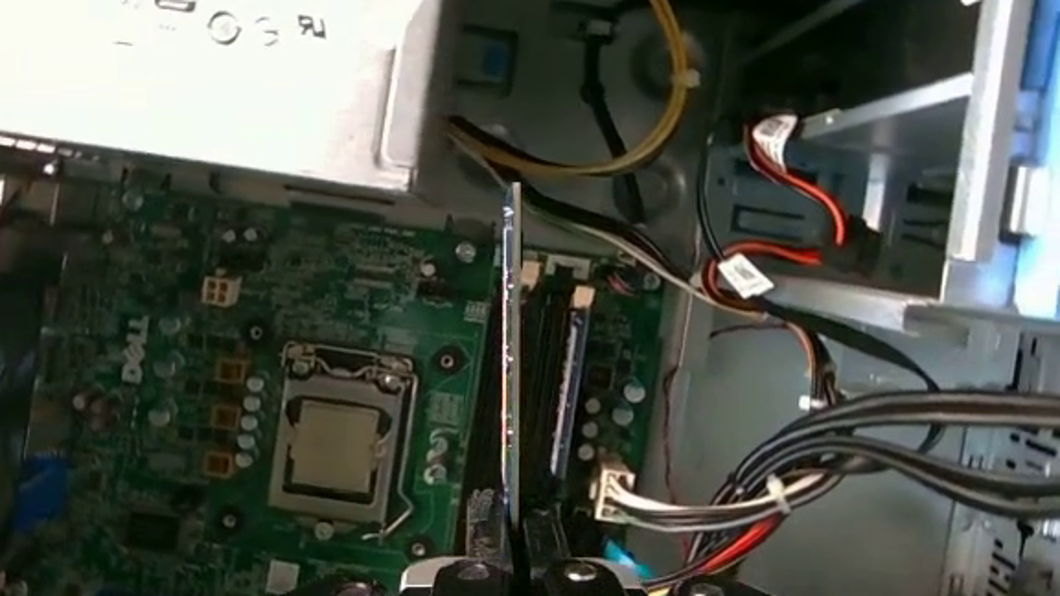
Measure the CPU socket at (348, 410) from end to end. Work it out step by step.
Real size ≈ 6.5 cm
Opposite edges: (338, 518), (355, 350)
Size in pixels = √((355 − 338)² + (518 − 350)²) = 169 px
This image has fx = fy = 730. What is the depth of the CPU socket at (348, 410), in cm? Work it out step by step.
Distance from the camera = focal length × real size ÷ size in pixels = 730 × 6.5 ÷ 169 = 28.1 cm
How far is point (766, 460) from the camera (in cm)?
24.1
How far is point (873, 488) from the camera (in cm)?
31.0
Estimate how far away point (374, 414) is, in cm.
28.1
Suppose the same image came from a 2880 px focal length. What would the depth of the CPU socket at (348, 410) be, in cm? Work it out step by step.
Distance from the camera = focal length × real size ÷ size in pixels = 2880 × 6.5 ÷ 169 = 110.8 cm
